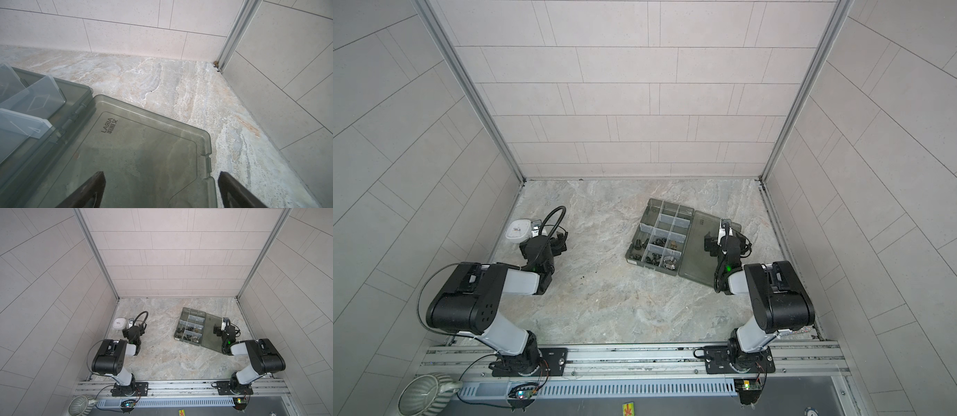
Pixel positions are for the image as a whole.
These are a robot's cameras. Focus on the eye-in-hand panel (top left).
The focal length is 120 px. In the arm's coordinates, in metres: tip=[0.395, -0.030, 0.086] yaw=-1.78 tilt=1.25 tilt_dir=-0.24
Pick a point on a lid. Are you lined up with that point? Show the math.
Lid: pixel (144, 153)
Spot straight below the gripper: (153, 198)
Offset right in the image ≈ -0.017 m
Offset up in the image ≈ 0.054 m
Image right, in the arm's axes = (cos(yaw), sin(yaw)) = (cos(-1.78), sin(-1.78)) = (-0.208, -0.978)
Image up, in the arm's axes = (-sin(yaw), cos(yaw)) = (0.978, -0.208)
Move = offset right × image right + offset up × image up = -0.017 × (-0.208, -0.978) + 0.054 × (0.978, -0.208) = (0.056, 0.005) m
New position = tip + move = (0.395, -0.030) + (0.056, 0.005) = (0.451, -0.025) m
Length of the move = √(0.056² + 0.005²) = 0.056 m
Lined up (within 0.02 m)? 0.056 ≥ 0.02, so no
